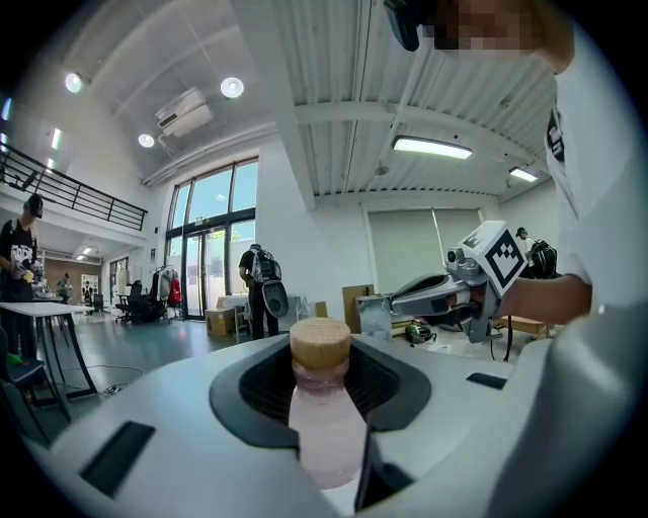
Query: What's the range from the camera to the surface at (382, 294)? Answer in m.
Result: 2.661 m
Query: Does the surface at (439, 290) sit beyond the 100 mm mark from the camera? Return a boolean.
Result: true
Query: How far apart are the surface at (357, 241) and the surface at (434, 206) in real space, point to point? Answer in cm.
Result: 216.3 cm
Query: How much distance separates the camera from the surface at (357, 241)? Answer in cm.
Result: 297.6 cm
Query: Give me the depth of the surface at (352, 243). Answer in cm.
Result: 297.0 cm
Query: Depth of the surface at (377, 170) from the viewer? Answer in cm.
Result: 181.6 cm
